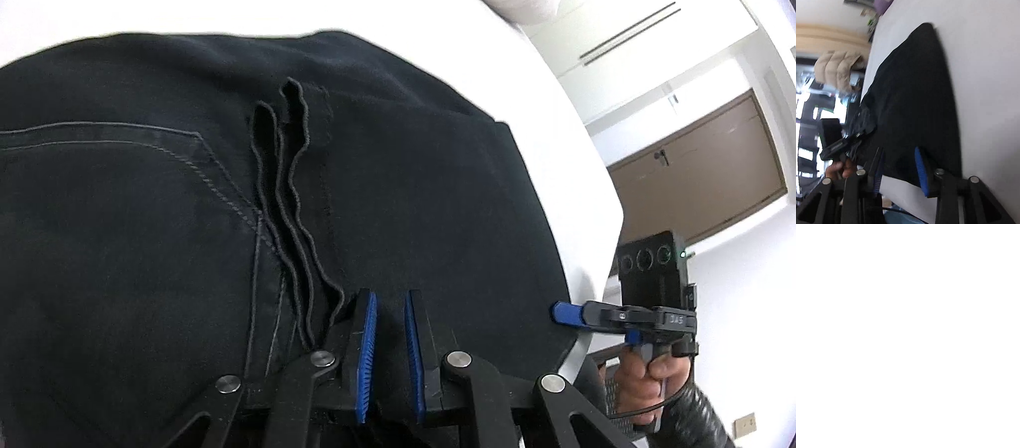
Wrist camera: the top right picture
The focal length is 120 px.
Q1. Estimate, in the real 3D scene, the distance from the pants @ (915, 93) to the tan jacket @ (837, 66). I need it in centimeters.
A1. 140.0

Q2. Could you figure out which of the pants @ (915, 93) and point (798, 134) is farther away?
A2. point (798, 134)

Q3. What depth would a depth sensor at the camera report for point (956, 171)? I need it in centimeters.
A3. 9.2

Q4. how far behind the tan jacket @ (837, 66), depth-wise, is point (809, 158)? I need it in centimeters.
A4. 54.5

Q5. Between point (994, 101) and point (987, 157), how far is it? I need it in centimeters.
A5. 4.3

Q6. Could you estimate how far point (842, 50) is from the camera? I need it in centimeters.
A6. 135.1

Q7. how far away is point (956, 171) from point (966, 106)
I need it in centimeters.
A7. 5.9

Q8. Work out whether point (966, 106) or point (987, 157) is the more distant one.
A8. point (966, 106)

